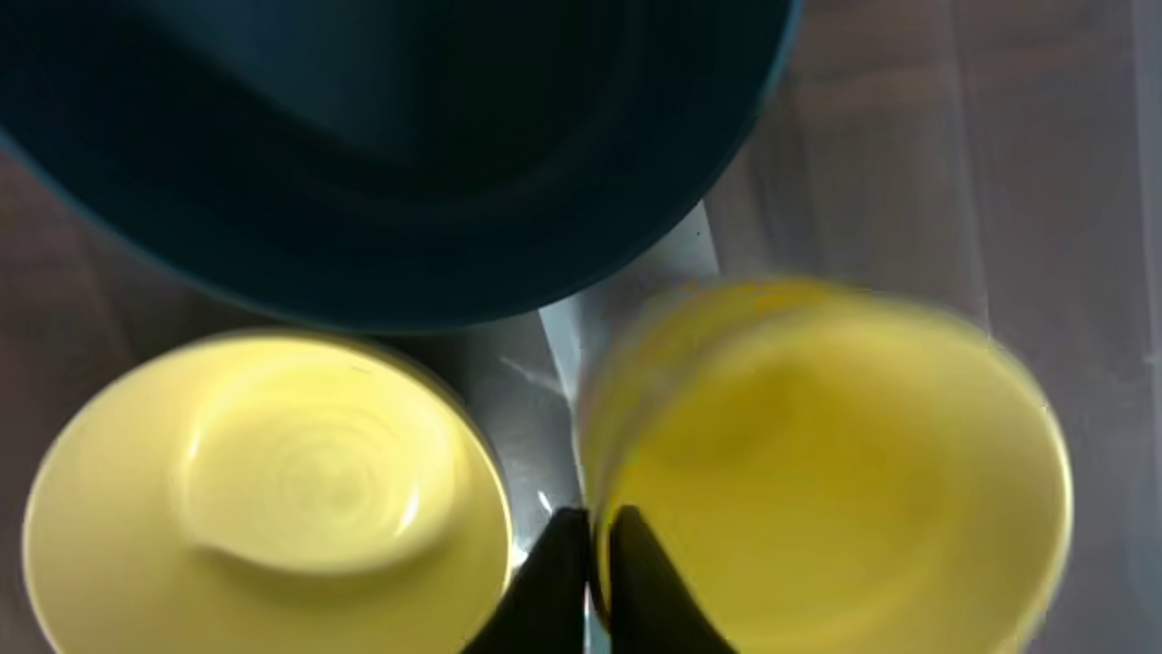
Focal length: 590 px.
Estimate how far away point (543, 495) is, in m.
0.236
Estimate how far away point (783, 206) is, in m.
0.233
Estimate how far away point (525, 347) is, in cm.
22.4
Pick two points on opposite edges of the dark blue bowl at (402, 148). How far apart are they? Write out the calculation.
Real size: about 13.4 cm
Edge pixels: (35, 165), (727, 165)
Size in the image = 727 - 35 = 692 px
